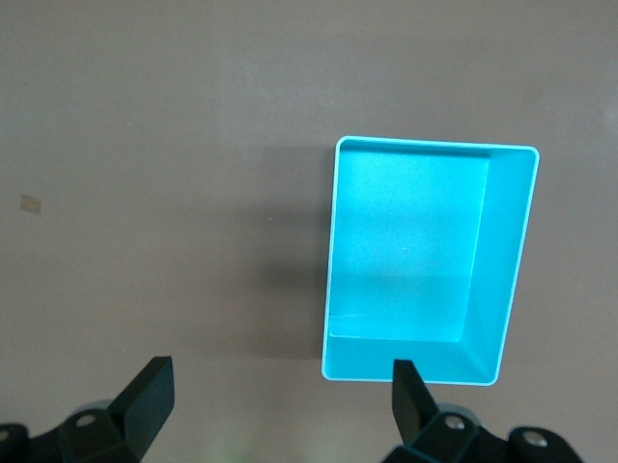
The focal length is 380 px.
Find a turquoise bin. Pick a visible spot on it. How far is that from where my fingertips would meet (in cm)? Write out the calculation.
Where the fingertips would meet: pixel (286, 368), depth: about 16.4 cm
Turquoise bin: pixel (430, 221), depth: about 55.4 cm
Forward = object depth - fingertip depth = 55.4 - 16.4 = 39.0 cm
Right of the fingertips: about 18.7 cm
Down from the fingertips: about -7.7 cm
Straight-line distance = sqrt(forward^2 + right^2 + down^2) = sqrt(39.0^2 + 18.7^2 + (-7.7)^2) = 43.9 cm
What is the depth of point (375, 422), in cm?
63.1
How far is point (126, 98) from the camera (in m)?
0.512
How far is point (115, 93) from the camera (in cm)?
51.0
